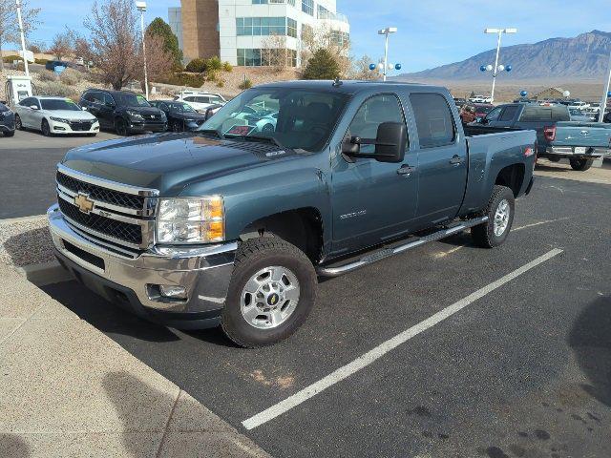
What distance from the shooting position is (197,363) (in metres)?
3.57

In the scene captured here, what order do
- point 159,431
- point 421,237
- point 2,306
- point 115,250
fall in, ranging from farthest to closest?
point 421,237 > point 2,306 > point 115,250 > point 159,431

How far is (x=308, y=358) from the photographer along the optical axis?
3695 millimetres

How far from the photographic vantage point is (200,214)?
318cm

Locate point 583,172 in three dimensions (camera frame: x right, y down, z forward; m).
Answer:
(7.94, -1.62, 14.44)

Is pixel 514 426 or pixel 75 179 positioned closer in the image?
pixel 514 426

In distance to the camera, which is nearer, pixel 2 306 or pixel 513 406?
pixel 513 406

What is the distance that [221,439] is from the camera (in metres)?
2.80

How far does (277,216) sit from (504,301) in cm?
246

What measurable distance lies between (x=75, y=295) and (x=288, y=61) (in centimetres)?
6060

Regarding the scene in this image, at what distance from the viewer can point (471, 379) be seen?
348 cm

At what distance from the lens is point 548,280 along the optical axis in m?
5.43

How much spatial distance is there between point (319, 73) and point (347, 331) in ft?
177

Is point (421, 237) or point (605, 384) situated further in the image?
point (421, 237)

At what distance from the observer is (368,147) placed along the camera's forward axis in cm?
414

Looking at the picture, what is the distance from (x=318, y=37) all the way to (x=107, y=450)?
224ft

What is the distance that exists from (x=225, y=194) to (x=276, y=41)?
2419 inches

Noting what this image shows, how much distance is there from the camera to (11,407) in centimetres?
298

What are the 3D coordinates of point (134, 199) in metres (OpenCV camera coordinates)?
(-1.10, -0.19, 3.25)

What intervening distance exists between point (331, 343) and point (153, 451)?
1639mm

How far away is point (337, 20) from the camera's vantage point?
74312 millimetres

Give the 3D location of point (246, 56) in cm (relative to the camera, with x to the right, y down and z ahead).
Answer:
(-740, -2171, 6375)

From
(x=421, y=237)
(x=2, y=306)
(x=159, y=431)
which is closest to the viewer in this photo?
(x=159, y=431)
